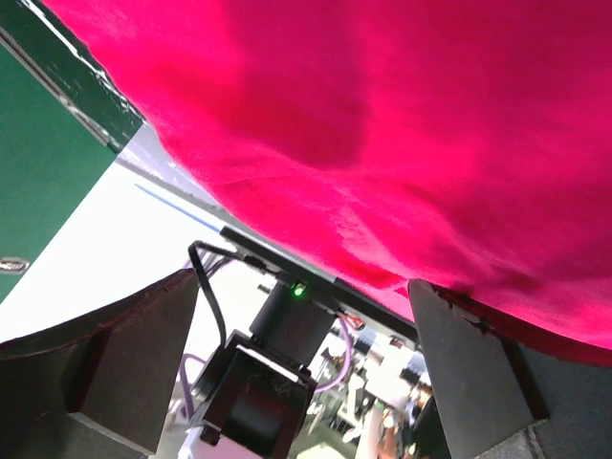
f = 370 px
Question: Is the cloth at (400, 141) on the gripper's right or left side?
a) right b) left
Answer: a)

